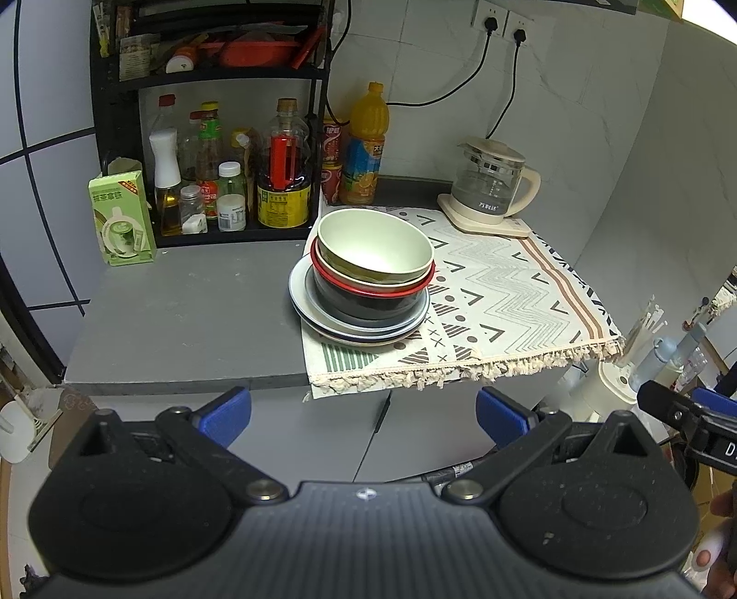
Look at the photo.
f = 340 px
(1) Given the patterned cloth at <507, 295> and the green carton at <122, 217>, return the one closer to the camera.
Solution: the green carton
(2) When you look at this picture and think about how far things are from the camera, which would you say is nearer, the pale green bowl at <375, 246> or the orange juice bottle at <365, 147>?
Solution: the pale green bowl
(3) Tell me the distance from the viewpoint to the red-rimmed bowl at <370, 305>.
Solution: 16 inches
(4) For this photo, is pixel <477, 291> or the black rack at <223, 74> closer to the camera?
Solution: the black rack at <223, 74>
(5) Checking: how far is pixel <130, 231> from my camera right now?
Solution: 19 inches
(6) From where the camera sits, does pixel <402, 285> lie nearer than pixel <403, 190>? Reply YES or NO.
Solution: YES
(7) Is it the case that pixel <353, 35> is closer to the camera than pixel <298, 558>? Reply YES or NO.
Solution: NO
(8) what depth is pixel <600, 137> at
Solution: 33 inches
